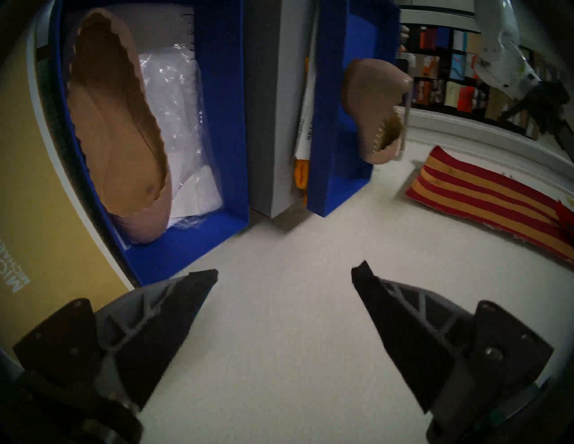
(1) Along the viewing direction, how far away is the blue shoe box located at (223, 108) (millimeters)? Reply in plain English.
Solution: Somewhere near 246 millimeters.
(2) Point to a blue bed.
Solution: There isn't a blue bed in this view.
(3) How distant is the spot at pixel (172, 192) from the spot at pixel (381, 126) (millimeters)? Reply in plain English.
Solution: Around 274 millimeters, point to point.
